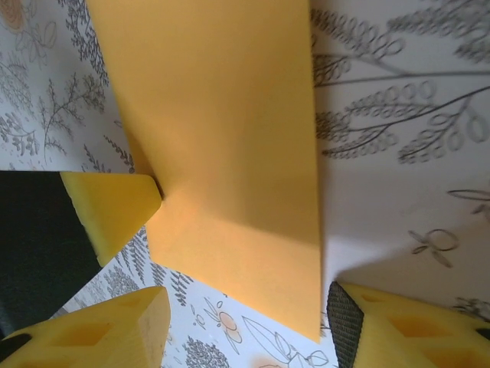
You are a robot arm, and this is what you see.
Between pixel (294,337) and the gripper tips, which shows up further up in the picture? the gripper tips
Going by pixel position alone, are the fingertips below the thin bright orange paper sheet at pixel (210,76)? yes
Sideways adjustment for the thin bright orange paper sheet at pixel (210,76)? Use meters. 0.012 m left
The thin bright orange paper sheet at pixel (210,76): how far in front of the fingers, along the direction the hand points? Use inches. ~1.1 in
